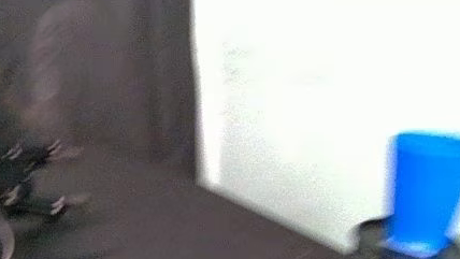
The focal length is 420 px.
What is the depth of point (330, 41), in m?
0.770
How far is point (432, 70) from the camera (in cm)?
63.1
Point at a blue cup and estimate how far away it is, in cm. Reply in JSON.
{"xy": [434, 163], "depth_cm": 29.0}
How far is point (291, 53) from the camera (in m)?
0.851
